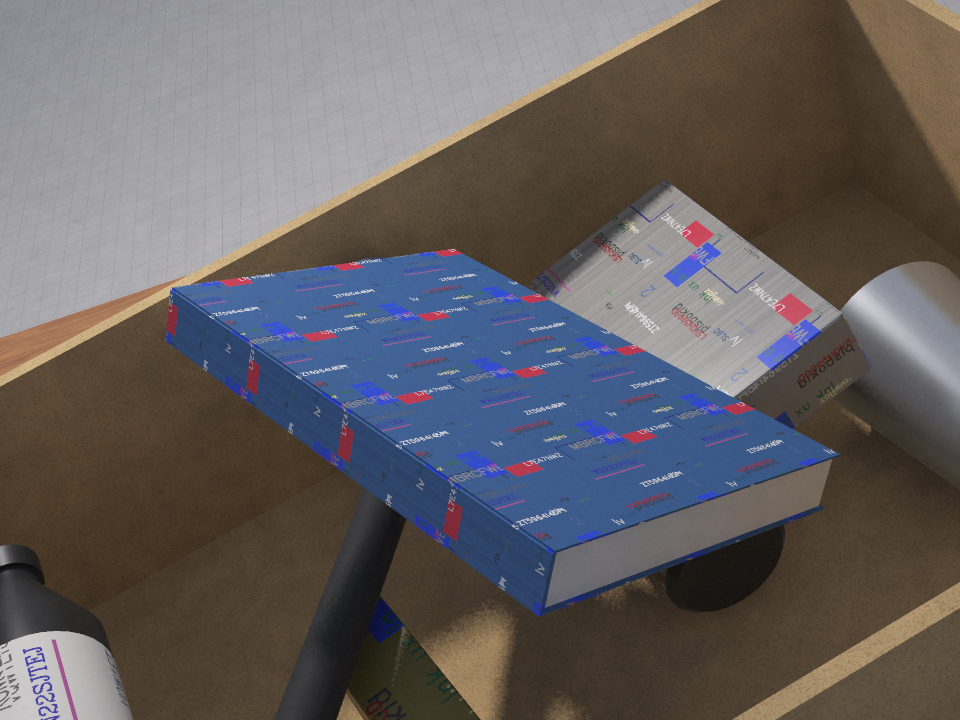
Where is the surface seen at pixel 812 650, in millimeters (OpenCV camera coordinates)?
(158, 138, 696)

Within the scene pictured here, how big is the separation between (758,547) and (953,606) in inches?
8.21

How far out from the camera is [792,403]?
66.8cm

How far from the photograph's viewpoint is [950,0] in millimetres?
2559

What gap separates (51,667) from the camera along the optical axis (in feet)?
1.966

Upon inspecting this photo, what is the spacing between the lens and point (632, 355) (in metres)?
0.664

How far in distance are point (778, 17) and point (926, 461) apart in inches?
10.80

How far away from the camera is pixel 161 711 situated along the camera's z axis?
79.0 centimetres

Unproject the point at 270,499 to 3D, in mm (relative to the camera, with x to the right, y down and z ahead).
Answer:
(-124, 83, 870)

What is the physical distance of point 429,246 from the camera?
81.6 cm

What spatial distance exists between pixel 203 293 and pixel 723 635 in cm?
29.9

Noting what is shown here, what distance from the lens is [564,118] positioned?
0.806m

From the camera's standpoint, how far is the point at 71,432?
78.7 cm

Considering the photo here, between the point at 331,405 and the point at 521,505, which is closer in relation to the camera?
the point at 521,505

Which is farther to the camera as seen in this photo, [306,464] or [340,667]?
[306,464]

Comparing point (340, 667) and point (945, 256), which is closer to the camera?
point (340, 667)

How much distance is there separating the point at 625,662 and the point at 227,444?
0.262m
